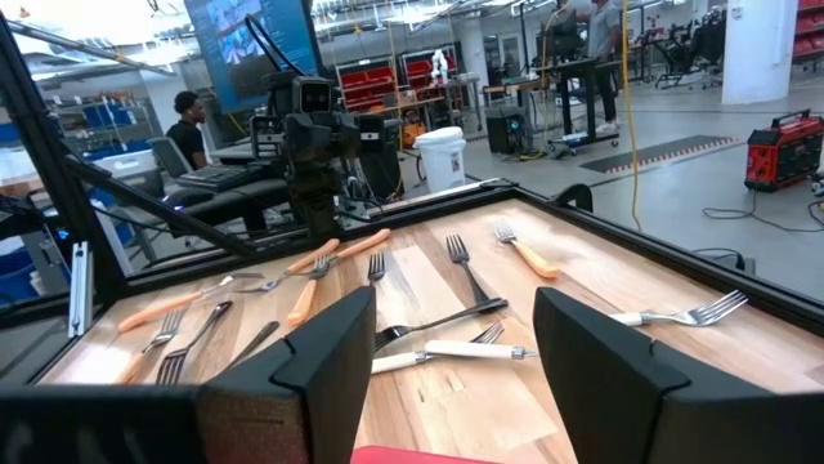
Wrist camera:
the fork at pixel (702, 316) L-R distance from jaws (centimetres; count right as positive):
+24
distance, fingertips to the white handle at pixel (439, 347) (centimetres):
30
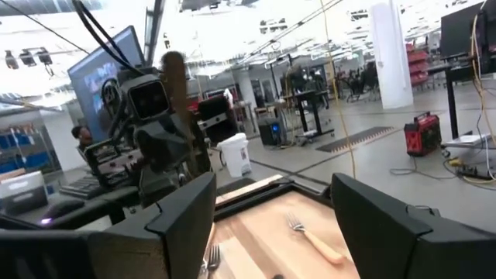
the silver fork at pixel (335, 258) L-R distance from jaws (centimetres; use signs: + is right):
+13
